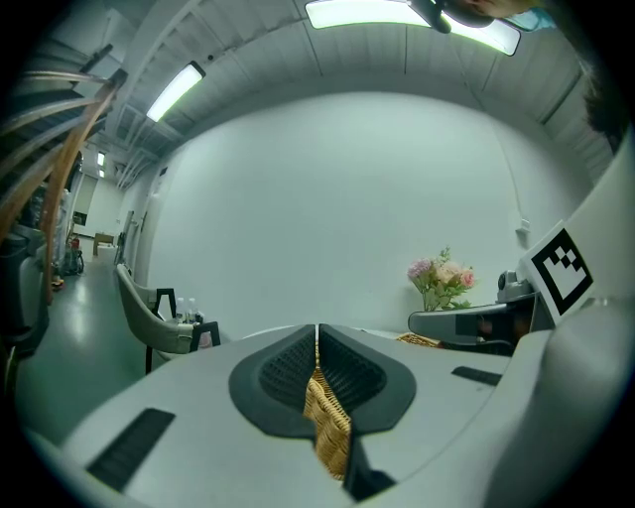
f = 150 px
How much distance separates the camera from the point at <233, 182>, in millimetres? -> 927 mm
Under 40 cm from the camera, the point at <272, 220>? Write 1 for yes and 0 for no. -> 0
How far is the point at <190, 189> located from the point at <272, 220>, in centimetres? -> 110.9 cm
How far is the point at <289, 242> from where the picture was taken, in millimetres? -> 735 mm
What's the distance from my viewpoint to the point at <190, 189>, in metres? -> 1.114 m
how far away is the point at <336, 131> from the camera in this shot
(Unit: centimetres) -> 76.1 cm
